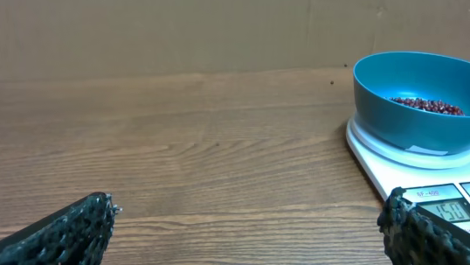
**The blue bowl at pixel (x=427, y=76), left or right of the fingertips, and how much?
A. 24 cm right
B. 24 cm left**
A

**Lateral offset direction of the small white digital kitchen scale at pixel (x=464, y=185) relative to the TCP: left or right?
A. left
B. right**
B

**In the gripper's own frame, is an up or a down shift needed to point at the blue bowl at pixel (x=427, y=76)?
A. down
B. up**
A

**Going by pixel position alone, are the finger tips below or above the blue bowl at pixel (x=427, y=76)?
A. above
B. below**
B

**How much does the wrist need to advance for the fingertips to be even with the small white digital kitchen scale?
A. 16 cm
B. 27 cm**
A

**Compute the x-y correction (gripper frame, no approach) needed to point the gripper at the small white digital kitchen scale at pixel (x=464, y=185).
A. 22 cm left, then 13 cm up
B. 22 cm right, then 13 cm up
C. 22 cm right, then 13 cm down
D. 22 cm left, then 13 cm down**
C

